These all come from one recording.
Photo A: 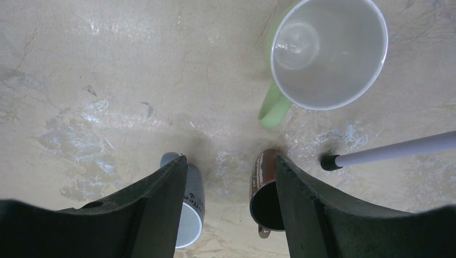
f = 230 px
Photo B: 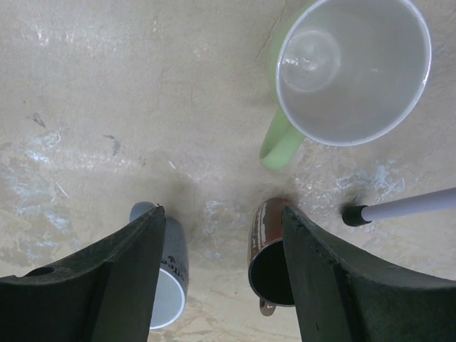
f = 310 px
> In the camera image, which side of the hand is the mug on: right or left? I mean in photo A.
right
